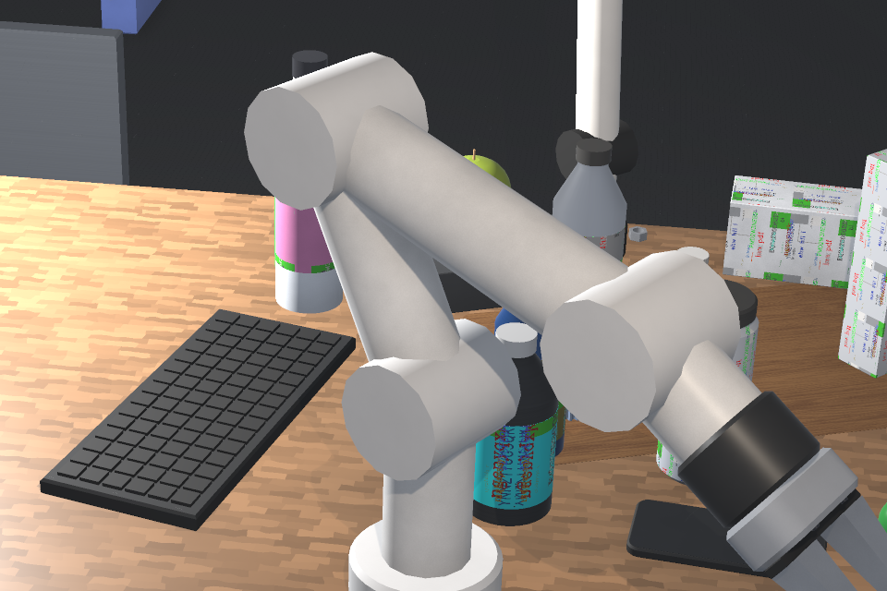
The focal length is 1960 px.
Let me know the depth of the nut at [637, 234]. 1.89m
how far the bottle at [519, 444] from the keyboard at [200, 419] 0.27m
How far back from the lens is the box at [791, 232]? 1.81m
What's the range from the camera to the spot at [479, 253]? 1.18m
Does the spot at [433, 469] or the keyboard at [200, 419] sit farther from the camera? the keyboard at [200, 419]
Work out which of the bottle at [519, 444] and the spot at [244, 143] is closer to the camera. the bottle at [519, 444]
